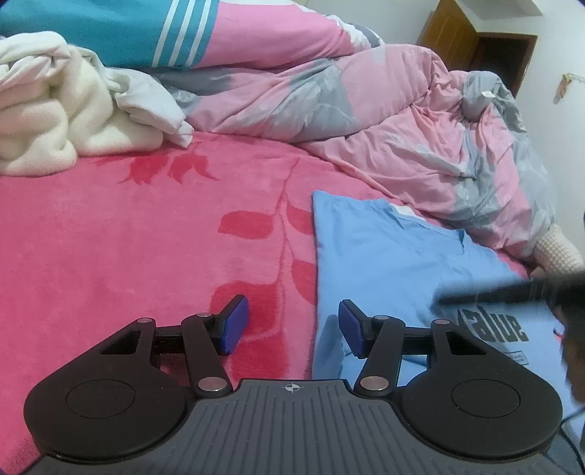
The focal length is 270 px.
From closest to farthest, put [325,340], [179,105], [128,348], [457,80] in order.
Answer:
[128,348]
[325,340]
[179,105]
[457,80]

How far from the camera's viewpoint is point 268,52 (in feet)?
1.297

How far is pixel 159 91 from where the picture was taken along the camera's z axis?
27.4cm

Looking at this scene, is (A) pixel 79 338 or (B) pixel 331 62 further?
(B) pixel 331 62

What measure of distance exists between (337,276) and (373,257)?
6.3cm

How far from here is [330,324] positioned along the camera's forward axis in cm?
16.2

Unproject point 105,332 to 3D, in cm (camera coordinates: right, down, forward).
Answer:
(-9.0, 4.4, 10.2)

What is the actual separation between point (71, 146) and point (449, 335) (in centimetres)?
31.8

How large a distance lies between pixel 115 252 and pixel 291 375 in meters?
0.127

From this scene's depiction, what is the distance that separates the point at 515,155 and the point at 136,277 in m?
0.814

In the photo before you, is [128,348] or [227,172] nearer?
[128,348]

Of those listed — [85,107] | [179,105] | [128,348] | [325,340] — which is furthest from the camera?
[179,105]

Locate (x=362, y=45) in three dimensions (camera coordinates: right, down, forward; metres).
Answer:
(0.160, -0.453, 0.504)

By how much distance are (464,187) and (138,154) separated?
0.535 metres

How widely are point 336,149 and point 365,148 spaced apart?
0.185ft

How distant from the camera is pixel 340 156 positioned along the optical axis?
0.452 m

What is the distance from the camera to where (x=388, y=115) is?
0.489 metres

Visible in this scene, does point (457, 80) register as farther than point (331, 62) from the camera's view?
Yes

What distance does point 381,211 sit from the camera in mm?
351

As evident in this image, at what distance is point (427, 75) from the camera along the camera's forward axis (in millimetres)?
523

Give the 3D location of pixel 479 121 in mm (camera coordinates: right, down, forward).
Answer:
(479, -307, 537)

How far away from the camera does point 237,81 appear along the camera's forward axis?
38.4cm

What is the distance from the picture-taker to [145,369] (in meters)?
0.061
